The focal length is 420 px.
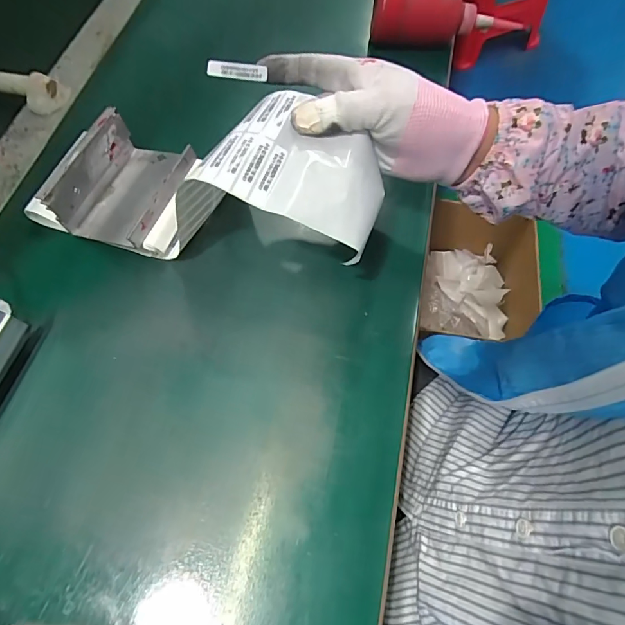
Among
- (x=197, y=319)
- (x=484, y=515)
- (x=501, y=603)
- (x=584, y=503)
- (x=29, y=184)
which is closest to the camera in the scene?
(x=584, y=503)

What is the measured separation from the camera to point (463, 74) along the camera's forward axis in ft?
5.189

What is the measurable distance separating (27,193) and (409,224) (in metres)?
0.375

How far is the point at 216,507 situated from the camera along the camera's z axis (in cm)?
29.1

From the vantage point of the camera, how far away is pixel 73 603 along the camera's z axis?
265mm

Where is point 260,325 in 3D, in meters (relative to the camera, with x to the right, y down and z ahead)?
(-0.043, 0.010, 0.348)

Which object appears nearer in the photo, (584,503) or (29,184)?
(584,503)

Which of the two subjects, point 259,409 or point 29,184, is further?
point 29,184

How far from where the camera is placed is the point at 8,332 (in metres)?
0.316

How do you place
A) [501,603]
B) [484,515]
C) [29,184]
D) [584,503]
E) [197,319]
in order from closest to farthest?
[584,503] < [501,603] < [484,515] < [197,319] < [29,184]

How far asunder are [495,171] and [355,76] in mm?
122

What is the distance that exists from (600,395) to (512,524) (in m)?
0.118

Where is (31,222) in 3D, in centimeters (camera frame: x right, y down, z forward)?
(-26.3, -8.5, 39.3)

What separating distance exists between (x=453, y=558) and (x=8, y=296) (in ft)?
1.407

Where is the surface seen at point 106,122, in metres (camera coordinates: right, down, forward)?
(-0.186, -0.171, 0.378)

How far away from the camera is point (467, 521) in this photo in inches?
12.74

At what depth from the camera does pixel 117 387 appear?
13.08 inches

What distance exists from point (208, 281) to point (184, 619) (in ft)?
0.796

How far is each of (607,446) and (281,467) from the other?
0.202 m

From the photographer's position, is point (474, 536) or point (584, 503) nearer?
point (584, 503)

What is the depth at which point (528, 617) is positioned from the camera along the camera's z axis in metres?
0.254

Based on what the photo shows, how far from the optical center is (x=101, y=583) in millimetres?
271

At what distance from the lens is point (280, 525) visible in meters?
0.287
